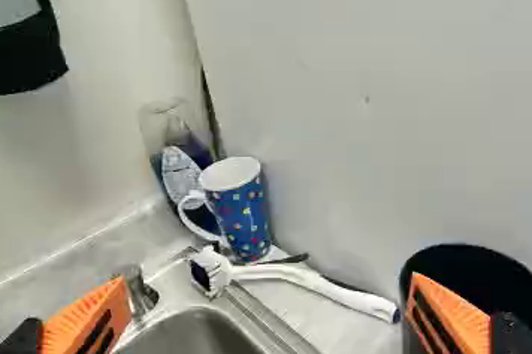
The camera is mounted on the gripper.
Dragging both straight at the camera, does the black cup seen at (492, 280) reach it after the blue dotted cup seen at (232, 182)?
Answer: no
Tap the black cup seen at (492, 280) on its left side, camera view. Does the black cup seen at (492, 280) end up farther or closer, relative to the blue dotted cup seen at (232, 182)?
Answer: farther
After a quarter turn clockwise of the image, which of the black cup seen at (492, 280) or the blue dotted cup seen at (232, 182) lies closer to the left edge?
Answer: the black cup
Would light from a torch held at the blue dotted cup seen at (232, 182) have to travel left or right across the picture to reach the black cup seen at (492, 280)?
Answer: right
